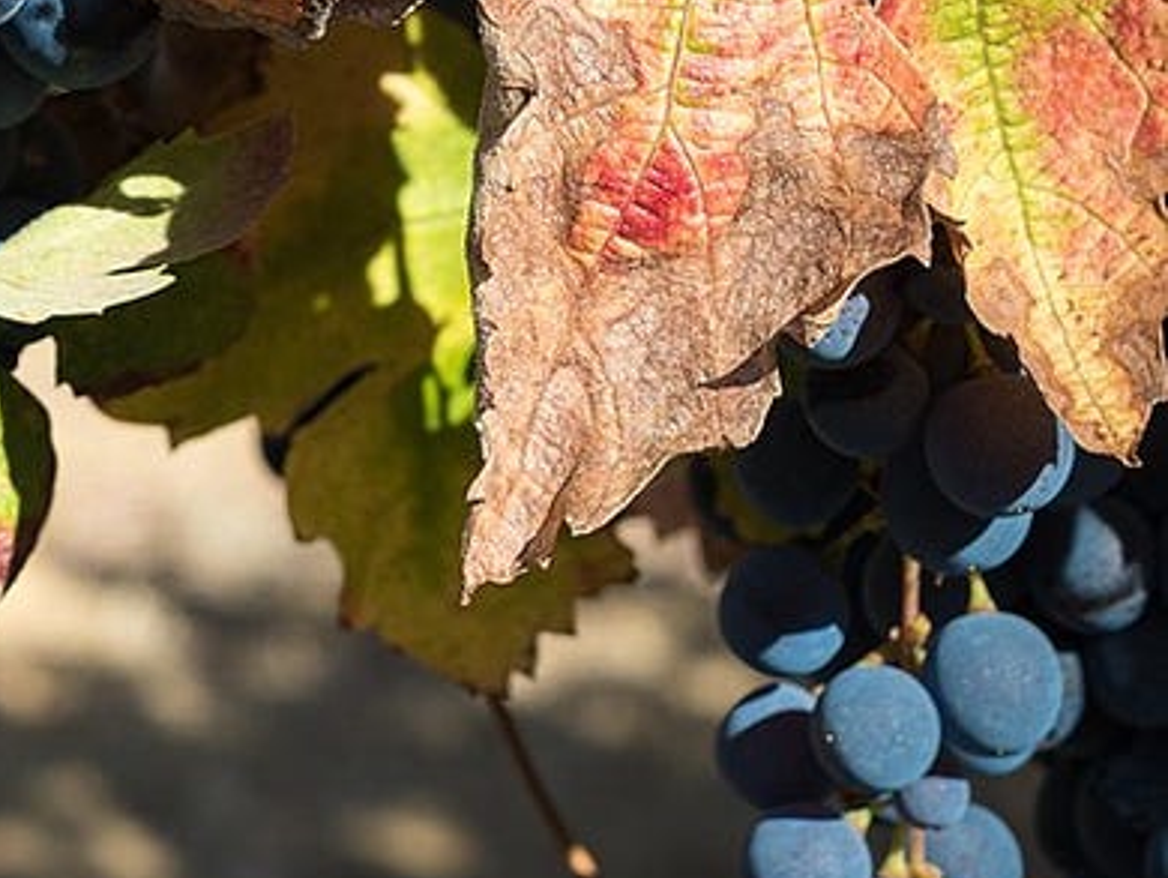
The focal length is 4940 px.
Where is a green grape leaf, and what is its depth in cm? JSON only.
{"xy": [369, 352], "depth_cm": 48.7}
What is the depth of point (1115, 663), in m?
0.462
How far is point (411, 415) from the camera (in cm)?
49.2
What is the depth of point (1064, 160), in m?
0.394
